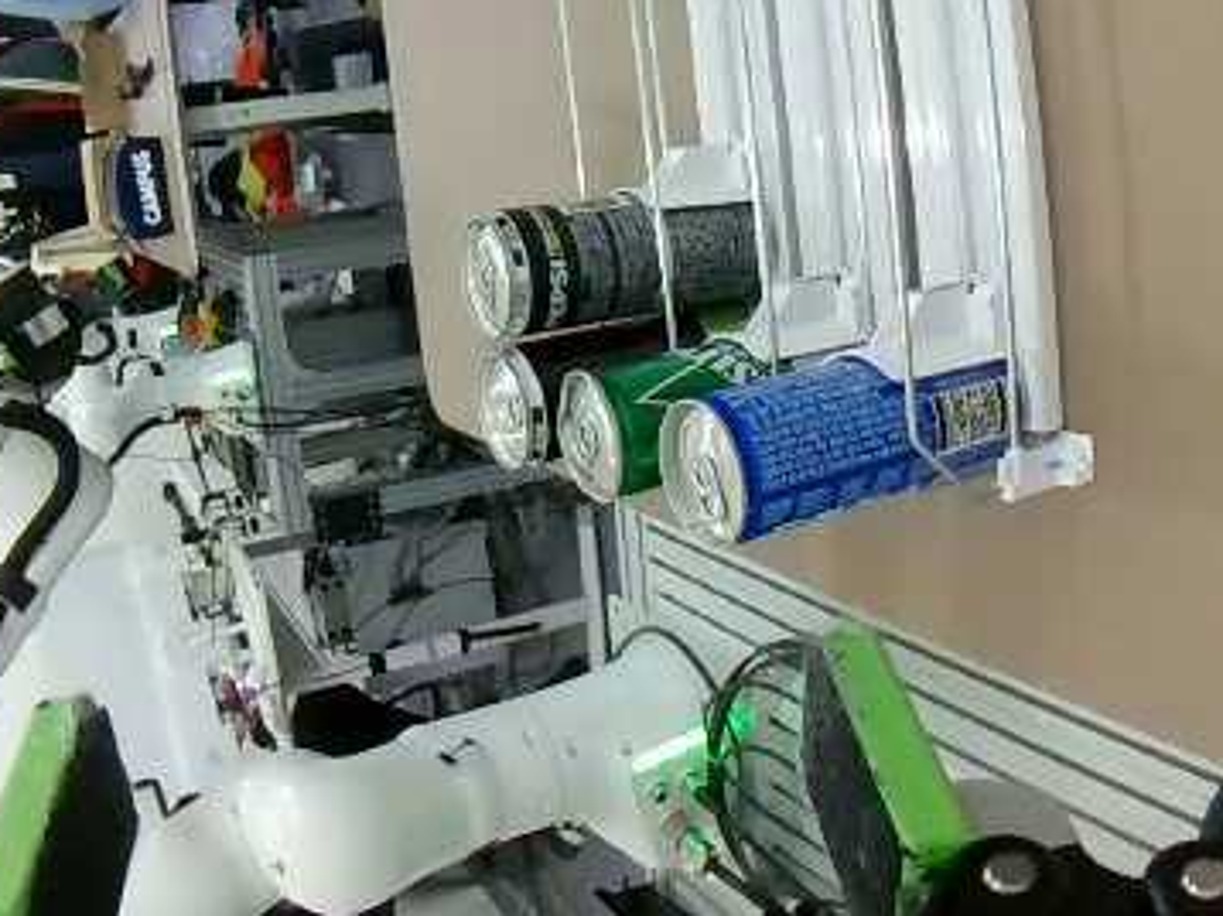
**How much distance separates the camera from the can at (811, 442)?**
That's 39.9 cm.

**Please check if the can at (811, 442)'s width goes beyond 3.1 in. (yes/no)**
No

